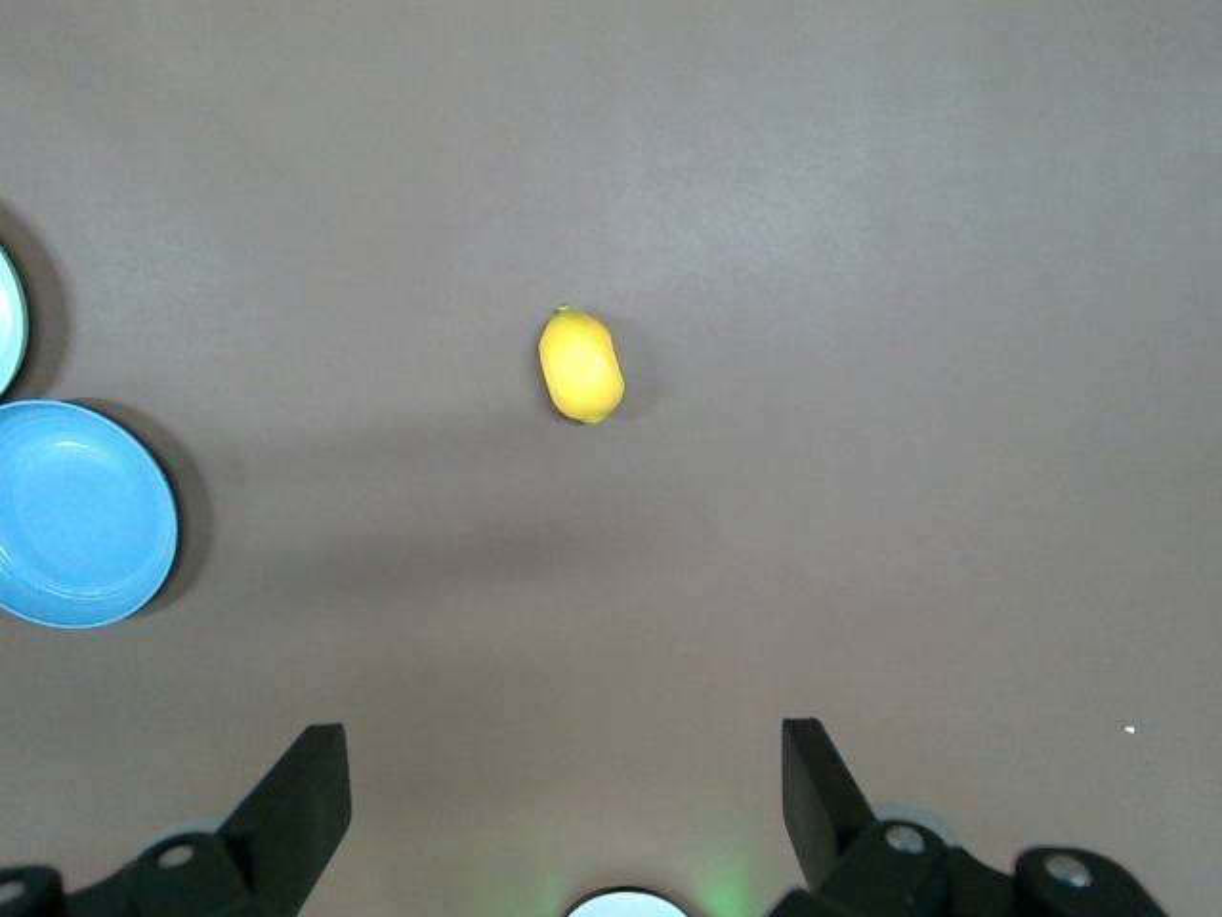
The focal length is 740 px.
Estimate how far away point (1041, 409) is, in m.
0.600
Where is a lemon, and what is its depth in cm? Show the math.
Pixel: (583, 377)
Endpoints: (563, 305), (596, 423)
Size in the image = √((596 − 563)² + (423 − 305)²) = 123 px
True size ≈ 9.3 cm
Depth = focal length × true size / size in the image = 740 × 9.3 / 123 = 56.0 cm
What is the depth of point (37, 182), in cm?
57.9
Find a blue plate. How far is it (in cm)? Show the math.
Pixel: (86, 497)
Endpoints: (88, 409), (88, 625)
Size in the image = 625 − 409 = 216 px
True size ≈ 19.0 cm
Depth = focal length × true size / size in the image = 740 × 19.0 / 216 = 65.1 cm
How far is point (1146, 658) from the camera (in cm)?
64.4
